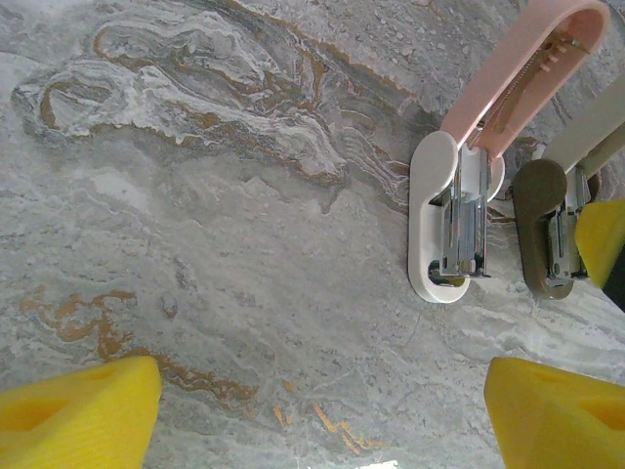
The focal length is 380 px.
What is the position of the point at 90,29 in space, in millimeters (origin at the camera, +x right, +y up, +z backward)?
(-70, 63, -117)

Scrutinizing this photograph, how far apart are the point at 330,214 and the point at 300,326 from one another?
42 millimetres

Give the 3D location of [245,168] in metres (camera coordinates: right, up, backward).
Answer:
(-0.025, 0.023, -0.133)

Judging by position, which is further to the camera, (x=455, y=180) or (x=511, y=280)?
(x=511, y=280)

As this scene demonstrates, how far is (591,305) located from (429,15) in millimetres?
172

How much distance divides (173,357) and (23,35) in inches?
4.06

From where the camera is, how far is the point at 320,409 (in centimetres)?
13.3

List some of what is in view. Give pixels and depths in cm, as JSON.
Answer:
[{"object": "stapler", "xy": [430, 195], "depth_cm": 14.8}]

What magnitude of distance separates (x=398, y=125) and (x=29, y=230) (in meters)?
0.136

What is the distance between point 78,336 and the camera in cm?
10.6

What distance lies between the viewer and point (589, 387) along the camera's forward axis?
2.85 inches

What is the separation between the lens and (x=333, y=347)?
138mm

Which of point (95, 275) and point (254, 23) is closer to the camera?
point (95, 275)

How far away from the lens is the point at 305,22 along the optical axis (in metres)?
0.150

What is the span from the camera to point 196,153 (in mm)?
126

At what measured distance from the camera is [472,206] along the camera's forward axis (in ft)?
0.484

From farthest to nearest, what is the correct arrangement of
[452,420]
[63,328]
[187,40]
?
[452,420] → [187,40] → [63,328]

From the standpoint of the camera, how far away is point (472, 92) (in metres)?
0.137
